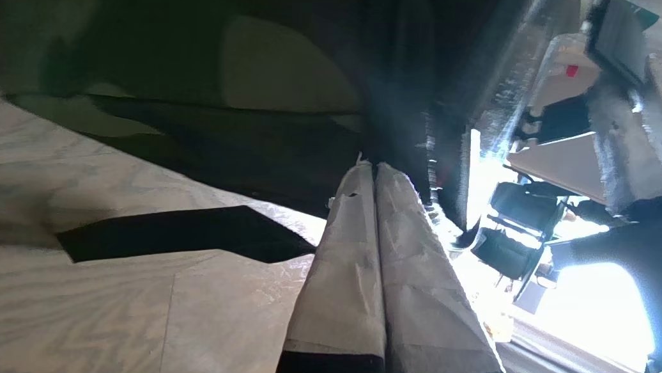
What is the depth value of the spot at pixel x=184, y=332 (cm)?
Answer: 44.5 centimetres.
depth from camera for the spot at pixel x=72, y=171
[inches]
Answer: 10.7 inches.
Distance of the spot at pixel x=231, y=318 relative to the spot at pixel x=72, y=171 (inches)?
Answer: 12.2 inches.
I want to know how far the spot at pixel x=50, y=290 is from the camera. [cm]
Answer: 28.9 centimetres.
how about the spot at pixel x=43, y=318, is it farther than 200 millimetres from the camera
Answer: Yes.
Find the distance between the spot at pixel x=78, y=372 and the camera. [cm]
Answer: 33.7 centimetres.
